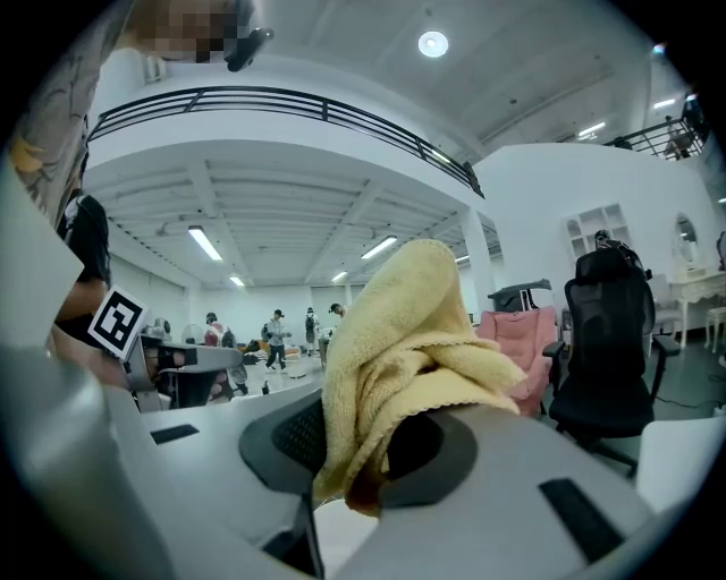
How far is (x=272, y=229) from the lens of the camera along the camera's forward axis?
102.77 inches

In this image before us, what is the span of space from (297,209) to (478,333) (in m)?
2.701

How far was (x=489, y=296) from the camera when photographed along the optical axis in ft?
5.799

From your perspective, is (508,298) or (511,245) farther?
(511,245)

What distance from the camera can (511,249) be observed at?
2.433 meters

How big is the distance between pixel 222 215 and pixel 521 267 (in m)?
4.694

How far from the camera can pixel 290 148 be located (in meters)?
1.075

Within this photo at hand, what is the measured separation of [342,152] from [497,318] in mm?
2006

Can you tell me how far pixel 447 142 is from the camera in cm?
346.8

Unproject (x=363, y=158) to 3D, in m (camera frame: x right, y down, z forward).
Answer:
(-0.009, -1.255, 1.337)

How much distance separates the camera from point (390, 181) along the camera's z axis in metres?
1.673

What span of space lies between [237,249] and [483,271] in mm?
4333

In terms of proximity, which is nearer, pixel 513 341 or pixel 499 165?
pixel 513 341

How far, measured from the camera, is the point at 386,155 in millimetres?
1491

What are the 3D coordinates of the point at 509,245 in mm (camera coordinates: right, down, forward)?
(2592, -862, 2446)

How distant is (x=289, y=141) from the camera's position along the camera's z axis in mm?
1013

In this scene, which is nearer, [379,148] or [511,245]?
[379,148]

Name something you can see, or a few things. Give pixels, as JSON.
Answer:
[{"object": "cloth", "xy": [397, 352]}]
